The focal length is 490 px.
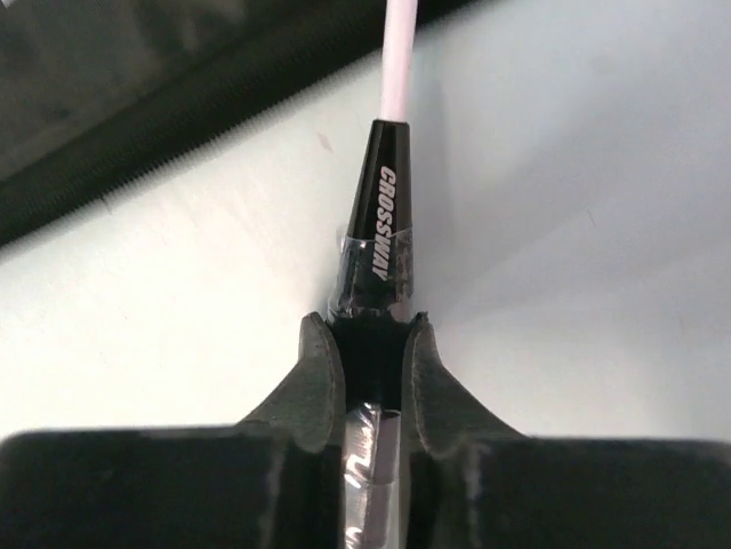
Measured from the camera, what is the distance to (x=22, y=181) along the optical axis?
140 mm

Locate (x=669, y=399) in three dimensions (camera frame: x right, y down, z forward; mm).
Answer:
(100, 41, 158)

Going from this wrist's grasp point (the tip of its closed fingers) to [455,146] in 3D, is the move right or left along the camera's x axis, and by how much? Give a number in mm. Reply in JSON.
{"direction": "right", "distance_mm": 22}

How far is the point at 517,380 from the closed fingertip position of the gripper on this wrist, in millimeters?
50

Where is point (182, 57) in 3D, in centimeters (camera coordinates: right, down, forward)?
(-4.7, -5.6, 12.8)

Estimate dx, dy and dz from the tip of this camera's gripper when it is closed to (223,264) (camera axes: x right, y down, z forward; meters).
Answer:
(-0.047, -0.020, 0.003)

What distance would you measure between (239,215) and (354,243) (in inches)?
1.70

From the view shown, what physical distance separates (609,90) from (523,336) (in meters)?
0.075

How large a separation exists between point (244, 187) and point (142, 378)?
0.076 meters

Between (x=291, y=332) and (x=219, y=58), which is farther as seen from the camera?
(x=291, y=332)

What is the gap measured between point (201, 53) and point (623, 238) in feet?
0.418

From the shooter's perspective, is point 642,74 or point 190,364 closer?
point 642,74

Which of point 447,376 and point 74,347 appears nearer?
point 447,376

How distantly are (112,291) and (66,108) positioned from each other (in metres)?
0.056

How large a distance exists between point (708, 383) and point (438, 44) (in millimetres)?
136

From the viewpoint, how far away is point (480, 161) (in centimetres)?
13.8

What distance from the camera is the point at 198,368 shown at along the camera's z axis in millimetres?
165

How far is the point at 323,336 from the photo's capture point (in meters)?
0.122

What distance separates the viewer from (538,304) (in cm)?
15.0

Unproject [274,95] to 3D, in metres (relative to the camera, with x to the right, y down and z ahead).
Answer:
(-0.024, -0.048, 0.131)

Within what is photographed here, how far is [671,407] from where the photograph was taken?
0.159 meters

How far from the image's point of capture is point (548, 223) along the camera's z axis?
5.59 inches

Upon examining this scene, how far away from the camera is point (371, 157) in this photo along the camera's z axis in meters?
0.121

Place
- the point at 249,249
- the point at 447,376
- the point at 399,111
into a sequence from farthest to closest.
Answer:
1. the point at 249,249
2. the point at 399,111
3. the point at 447,376

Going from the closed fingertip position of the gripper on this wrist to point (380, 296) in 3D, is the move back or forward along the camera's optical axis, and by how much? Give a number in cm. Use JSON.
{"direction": "back", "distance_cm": 2.4}

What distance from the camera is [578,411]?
161 millimetres

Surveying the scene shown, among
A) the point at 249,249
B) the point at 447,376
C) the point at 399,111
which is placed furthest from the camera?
the point at 249,249
